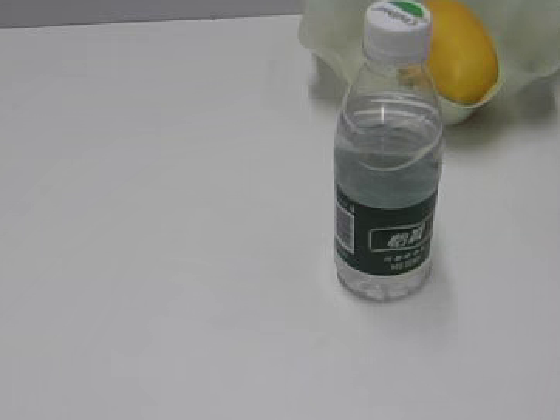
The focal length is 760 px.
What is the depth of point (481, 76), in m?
0.553
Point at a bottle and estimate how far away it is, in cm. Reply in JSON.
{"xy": [387, 138], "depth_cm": 37.7}
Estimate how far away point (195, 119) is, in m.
0.578
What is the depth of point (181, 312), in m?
0.454
